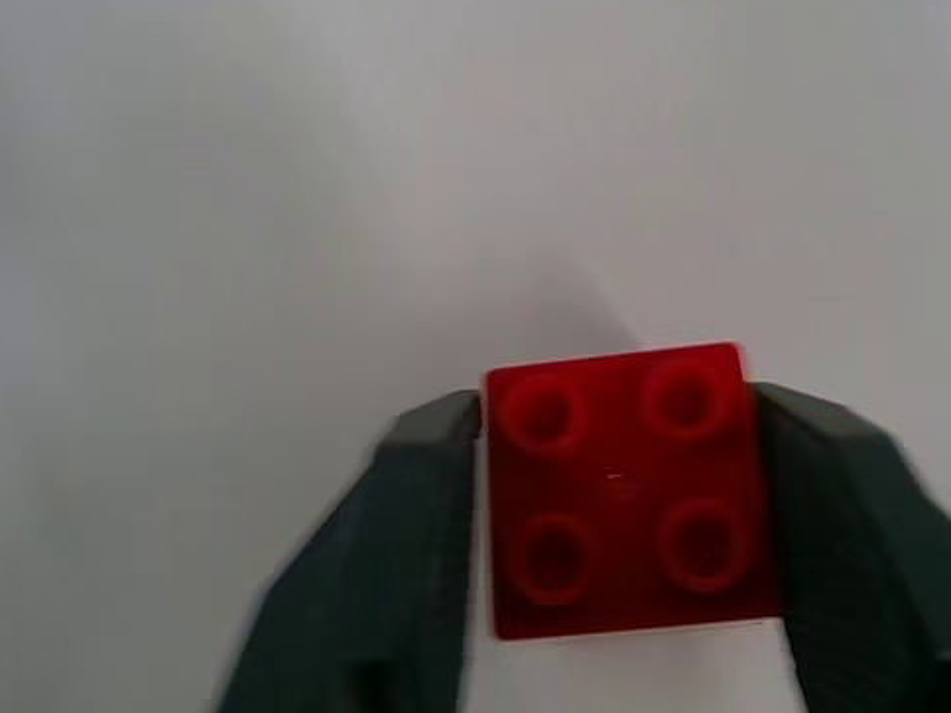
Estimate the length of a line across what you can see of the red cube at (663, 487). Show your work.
Actual span ≈ 3.1 cm
Edges: (489, 504), (765, 478)
Apparent span = √((765 - 489)² + (504 - 478)²) = 277 px
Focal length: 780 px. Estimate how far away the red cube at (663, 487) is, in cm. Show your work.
Depth = focal length × actual span / apparent span = 780 × 3.1 / 277 = 8.7 cm
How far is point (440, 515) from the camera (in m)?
0.069
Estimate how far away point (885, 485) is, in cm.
6.8
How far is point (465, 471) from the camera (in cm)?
8.1
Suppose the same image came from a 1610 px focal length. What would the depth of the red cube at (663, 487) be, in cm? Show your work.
Depth = focal length × actual span / apparent span = 1610 × 3.1 / 277 = 18.0 cm
